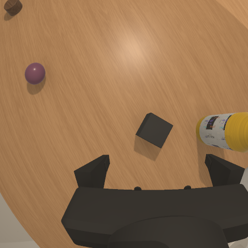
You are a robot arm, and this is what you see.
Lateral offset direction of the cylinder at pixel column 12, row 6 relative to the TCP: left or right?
left

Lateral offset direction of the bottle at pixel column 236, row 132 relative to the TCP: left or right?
right

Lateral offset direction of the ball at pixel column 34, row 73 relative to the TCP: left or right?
left

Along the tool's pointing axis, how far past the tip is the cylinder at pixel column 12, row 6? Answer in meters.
0.147 m

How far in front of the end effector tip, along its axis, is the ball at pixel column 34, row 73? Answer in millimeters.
97 mm

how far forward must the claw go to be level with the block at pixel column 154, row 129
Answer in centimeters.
9.4 cm

